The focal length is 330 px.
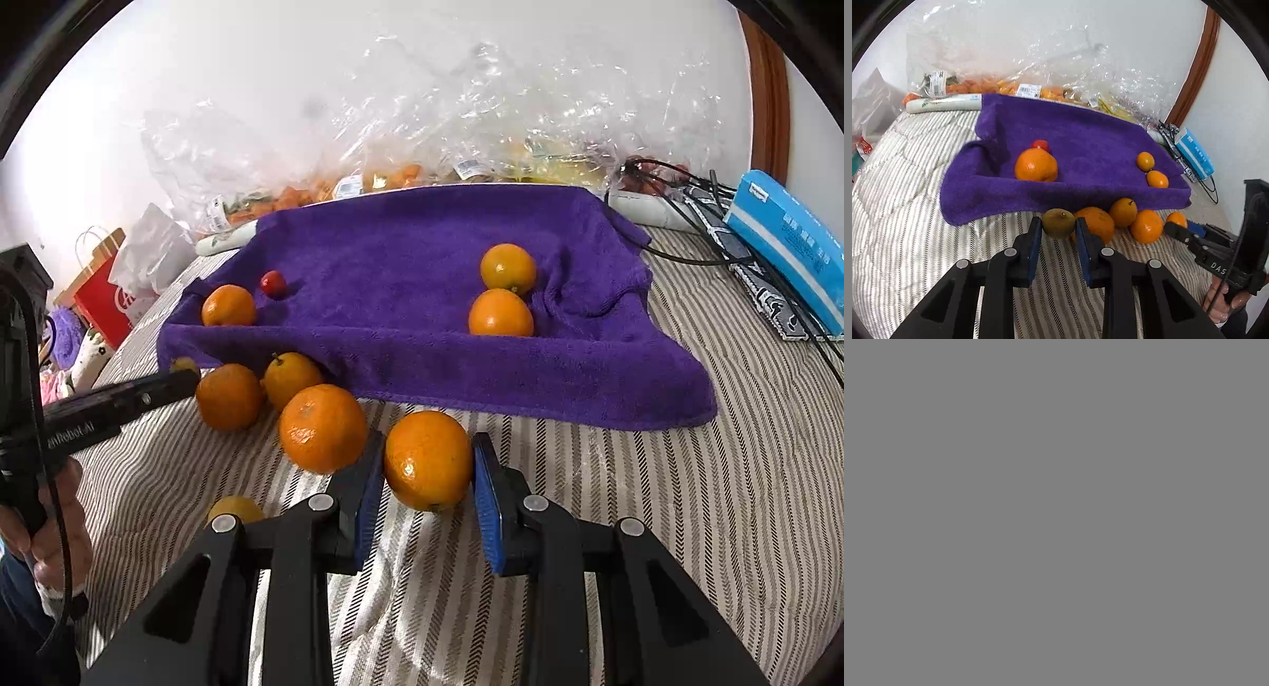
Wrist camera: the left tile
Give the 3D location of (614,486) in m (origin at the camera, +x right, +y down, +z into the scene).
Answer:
(0.077, 0.053, 0.111)

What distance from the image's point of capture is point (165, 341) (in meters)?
0.207

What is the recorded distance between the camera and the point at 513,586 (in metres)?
0.094

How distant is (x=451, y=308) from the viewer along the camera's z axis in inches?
7.79

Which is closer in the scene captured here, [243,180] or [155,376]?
[155,376]

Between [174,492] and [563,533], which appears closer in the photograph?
[563,533]

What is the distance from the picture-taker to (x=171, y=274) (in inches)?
18.76

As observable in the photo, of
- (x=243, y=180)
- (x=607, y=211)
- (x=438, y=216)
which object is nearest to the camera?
(x=607, y=211)

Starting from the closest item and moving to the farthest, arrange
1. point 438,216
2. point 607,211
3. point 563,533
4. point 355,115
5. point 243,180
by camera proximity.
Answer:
point 563,533 → point 607,211 → point 438,216 → point 355,115 → point 243,180

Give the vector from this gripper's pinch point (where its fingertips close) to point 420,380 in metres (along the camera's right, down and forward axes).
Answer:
(-0.004, -0.027, 0.020)

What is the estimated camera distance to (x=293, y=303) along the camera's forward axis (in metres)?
0.243

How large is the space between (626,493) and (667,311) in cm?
13.1

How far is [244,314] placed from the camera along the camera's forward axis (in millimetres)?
208

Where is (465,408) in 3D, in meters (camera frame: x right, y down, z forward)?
(0.017, 0.024, 0.152)

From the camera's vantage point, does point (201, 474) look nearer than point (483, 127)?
Yes

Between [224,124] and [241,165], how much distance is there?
84 millimetres

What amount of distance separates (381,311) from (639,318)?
154mm

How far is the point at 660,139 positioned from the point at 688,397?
33.1cm

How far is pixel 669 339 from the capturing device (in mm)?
130

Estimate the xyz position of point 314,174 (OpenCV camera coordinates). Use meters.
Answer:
(-0.167, -0.272, 0.401)

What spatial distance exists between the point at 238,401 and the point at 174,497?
8.3 cm

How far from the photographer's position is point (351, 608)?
9.5cm

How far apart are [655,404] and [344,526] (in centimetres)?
13.0

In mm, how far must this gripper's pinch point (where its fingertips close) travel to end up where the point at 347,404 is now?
41

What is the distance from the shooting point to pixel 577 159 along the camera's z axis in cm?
24.0

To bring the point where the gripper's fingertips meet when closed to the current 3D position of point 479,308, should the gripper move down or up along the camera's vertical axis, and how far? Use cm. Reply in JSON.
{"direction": "up", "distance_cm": 6.1}

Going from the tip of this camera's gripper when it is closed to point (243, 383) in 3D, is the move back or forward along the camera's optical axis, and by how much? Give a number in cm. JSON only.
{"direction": "forward", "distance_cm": 2.4}
